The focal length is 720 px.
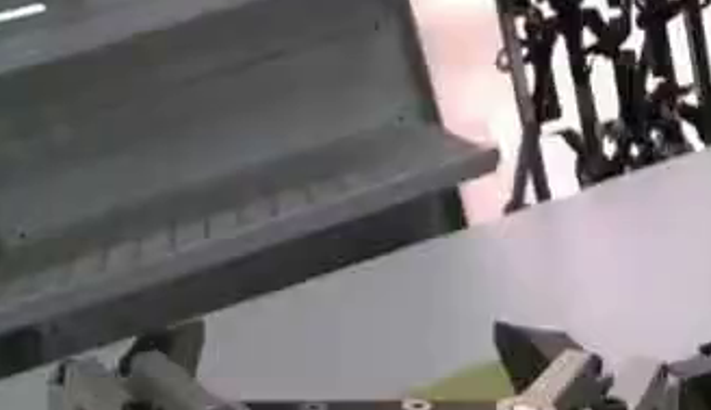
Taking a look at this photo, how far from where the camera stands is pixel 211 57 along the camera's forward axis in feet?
4.461

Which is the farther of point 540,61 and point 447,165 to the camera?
point 540,61

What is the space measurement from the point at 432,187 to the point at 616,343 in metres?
0.695

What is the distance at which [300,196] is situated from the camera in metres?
1.186

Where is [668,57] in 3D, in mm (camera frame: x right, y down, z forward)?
(570, -271, 1330)

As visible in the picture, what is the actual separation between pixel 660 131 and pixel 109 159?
104.3cm

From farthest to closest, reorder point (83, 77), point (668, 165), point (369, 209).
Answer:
point (83, 77)
point (369, 209)
point (668, 165)

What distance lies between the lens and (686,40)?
4.463ft

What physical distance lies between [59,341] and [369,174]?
0.706m

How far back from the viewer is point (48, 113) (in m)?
1.317

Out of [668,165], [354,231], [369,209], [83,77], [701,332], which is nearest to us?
[701,332]

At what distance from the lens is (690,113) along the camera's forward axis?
4.472ft

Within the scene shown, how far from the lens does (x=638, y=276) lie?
524 millimetres

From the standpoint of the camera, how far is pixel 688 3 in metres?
1.355

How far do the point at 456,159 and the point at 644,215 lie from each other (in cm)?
54.7

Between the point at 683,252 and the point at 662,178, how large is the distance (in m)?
0.161

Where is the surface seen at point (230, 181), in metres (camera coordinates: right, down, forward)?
(-0.243, -0.047, 1.373)

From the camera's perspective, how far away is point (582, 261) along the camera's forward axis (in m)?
0.567

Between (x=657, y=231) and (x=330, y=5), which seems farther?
(x=330, y=5)

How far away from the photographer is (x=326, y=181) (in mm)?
1223

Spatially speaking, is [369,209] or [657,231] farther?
[369,209]

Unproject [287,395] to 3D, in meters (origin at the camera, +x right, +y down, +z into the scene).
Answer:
(-0.047, 0.128, 0.490)

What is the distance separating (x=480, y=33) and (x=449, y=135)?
1.018ft
